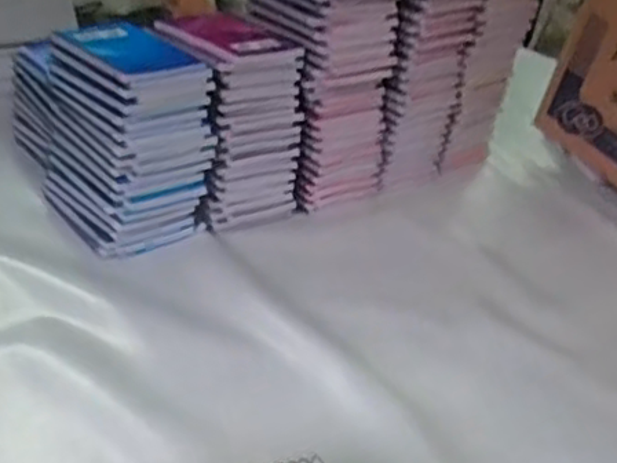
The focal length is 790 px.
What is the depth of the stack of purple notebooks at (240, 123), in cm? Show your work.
Edges: (221, 12), (274, 219)
Actual size ≈ 21.7 cm
Apparent size = sqrt((274 - 221)^2 + (219 - 12)^2) = 214 px
Distance from the camera = focal length * actual size / apparent size = 790 * 21.7 / 214 = 80.1 cm
